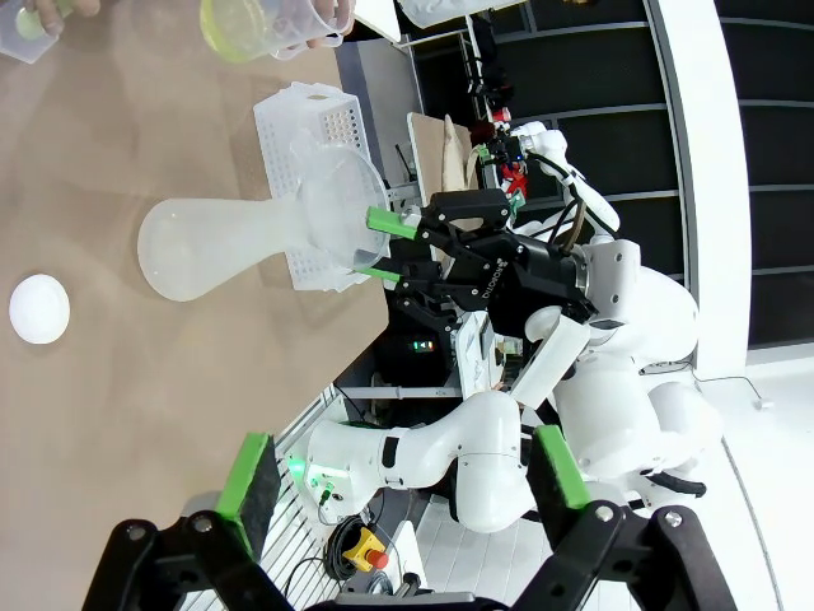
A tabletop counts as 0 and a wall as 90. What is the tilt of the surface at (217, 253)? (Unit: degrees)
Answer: 5
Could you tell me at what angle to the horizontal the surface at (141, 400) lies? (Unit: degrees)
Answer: 0
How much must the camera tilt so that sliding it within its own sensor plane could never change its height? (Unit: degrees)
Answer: 70
